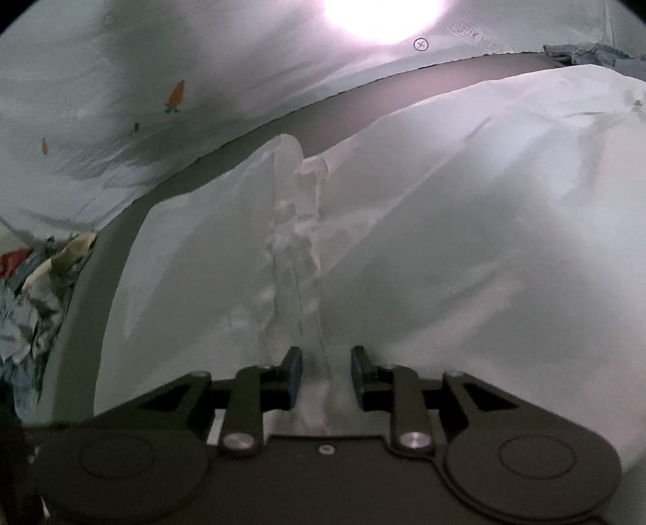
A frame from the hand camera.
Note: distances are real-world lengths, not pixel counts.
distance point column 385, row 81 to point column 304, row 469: 53.6 centimeters.
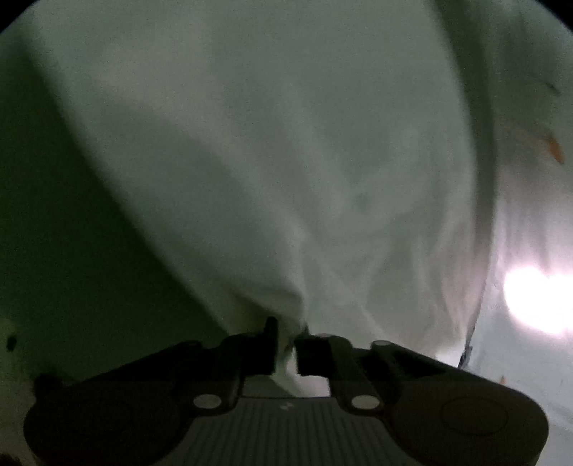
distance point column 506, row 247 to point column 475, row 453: 71.1 centimeters.
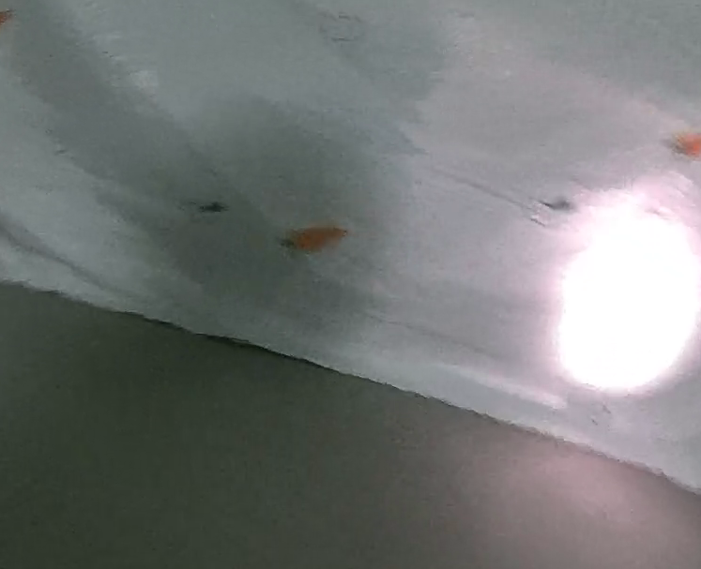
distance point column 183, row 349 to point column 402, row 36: 46.4 centimeters.
